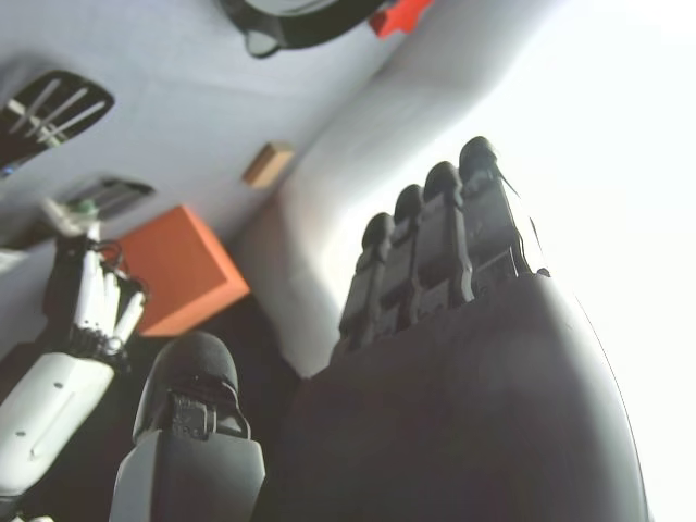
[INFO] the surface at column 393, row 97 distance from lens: 14.4in
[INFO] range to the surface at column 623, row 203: 12.7in
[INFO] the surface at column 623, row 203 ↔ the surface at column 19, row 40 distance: 16.8in
